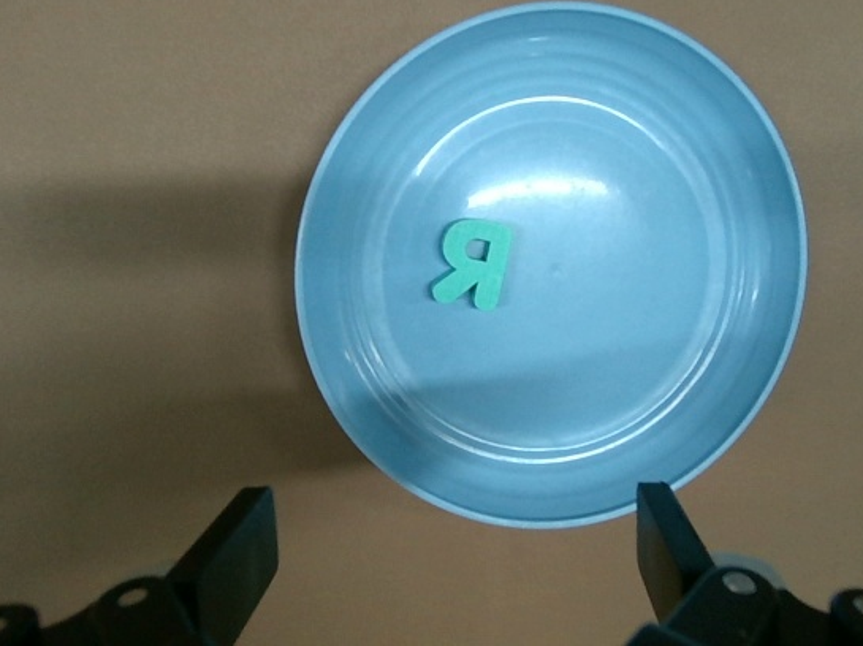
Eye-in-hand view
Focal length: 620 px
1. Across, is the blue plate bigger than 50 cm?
Nope.
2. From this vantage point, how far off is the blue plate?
24.5 cm.
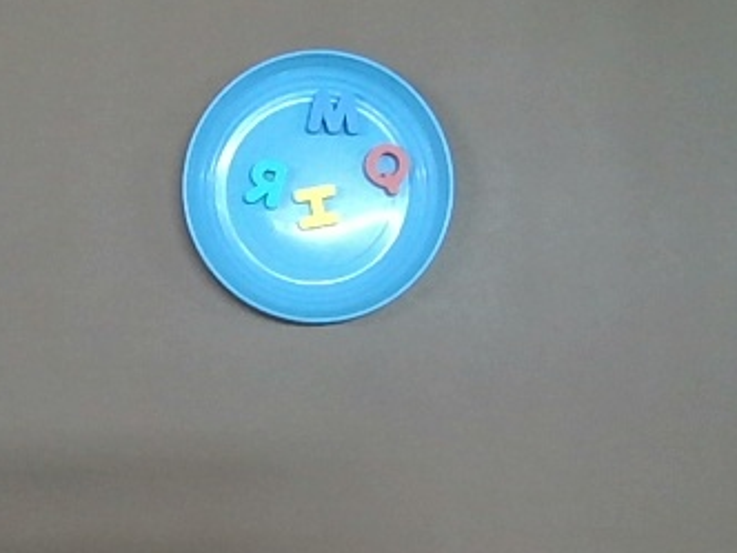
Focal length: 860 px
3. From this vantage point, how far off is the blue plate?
64.3 cm.
